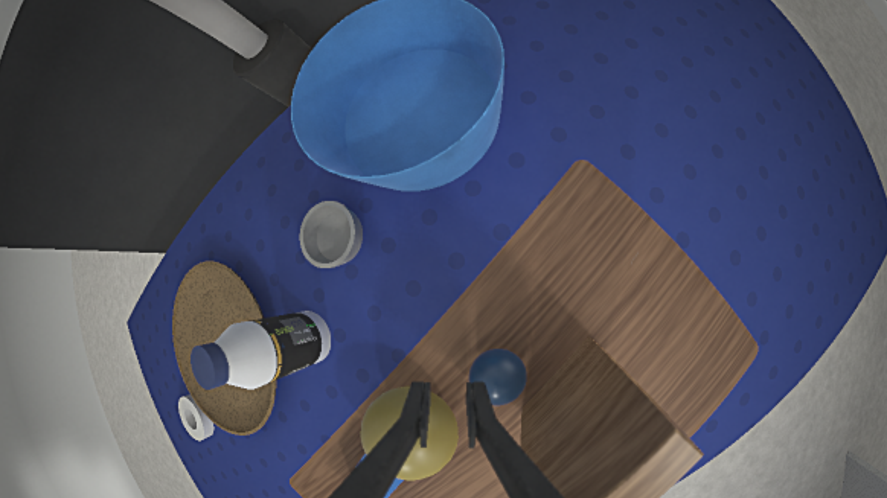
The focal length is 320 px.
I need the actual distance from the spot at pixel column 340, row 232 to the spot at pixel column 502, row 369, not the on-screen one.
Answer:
176 millimetres
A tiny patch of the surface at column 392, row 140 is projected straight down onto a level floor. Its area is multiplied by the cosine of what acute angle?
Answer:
0 degrees
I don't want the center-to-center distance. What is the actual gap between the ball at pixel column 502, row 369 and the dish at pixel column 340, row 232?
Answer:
128 millimetres
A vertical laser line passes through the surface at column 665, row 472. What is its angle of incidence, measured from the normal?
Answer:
0 degrees
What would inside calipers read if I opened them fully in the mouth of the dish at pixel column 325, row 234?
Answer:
49 millimetres
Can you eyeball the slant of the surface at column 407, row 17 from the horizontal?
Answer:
83 degrees
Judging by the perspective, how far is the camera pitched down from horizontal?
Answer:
76 degrees
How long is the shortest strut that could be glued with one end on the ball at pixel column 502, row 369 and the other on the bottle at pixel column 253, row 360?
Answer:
131 millimetres
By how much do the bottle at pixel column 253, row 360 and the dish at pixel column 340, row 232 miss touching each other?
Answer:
46 millimetres
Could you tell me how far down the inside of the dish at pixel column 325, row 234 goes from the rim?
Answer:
17 millimetres
